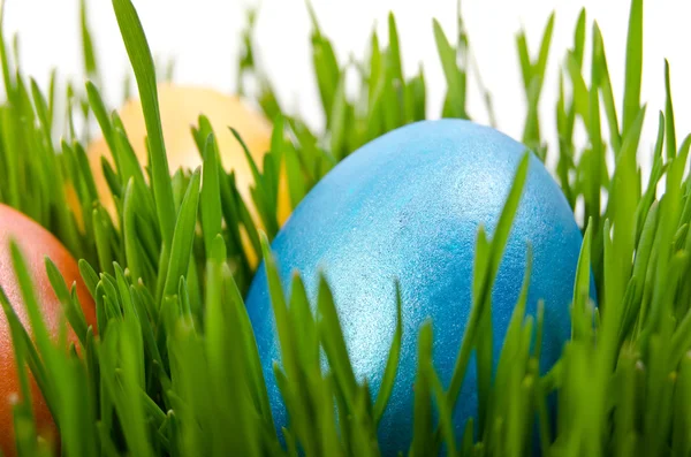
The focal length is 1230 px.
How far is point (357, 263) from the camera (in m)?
0.217
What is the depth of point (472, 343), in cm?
19.9
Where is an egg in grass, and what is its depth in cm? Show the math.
Position in the image: (185, 145)
Edges: (93, 141), (282, 168)
Size in pixels = sqrt((282 - 93)^2 + (168 - 141)^2) = 191 px
Real size: about 4.4 cm
Depth = focal length * real size / size in pixels = 1230 * 4.4 / 191 = 28.3 cm
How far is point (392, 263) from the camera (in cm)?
21.6
